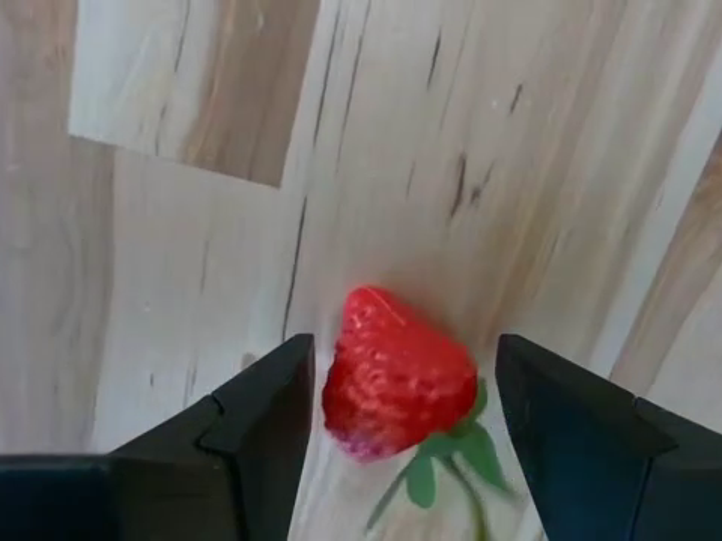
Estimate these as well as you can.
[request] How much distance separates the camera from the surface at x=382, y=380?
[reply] The camera is separated from the surface at x=382, y=380 by 3.7 inches.
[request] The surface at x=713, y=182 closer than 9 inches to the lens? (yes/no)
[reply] Yes.
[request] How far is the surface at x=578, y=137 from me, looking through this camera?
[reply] The surface at x=578, y=137 has a depth from the camera of 4.0 inches.
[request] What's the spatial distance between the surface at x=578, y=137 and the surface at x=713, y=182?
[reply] The 3D distance between the surface at x=578, y=137 and the surface at x=713, y=182 comes to 1.3 inches.
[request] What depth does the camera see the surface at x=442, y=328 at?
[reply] The surface at x=442, y=328 appears at a camera distance of 4.5 inches.
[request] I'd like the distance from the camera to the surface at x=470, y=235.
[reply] The z-distance from the camera to the surface at x=470, y=235 is 4.3 inches.
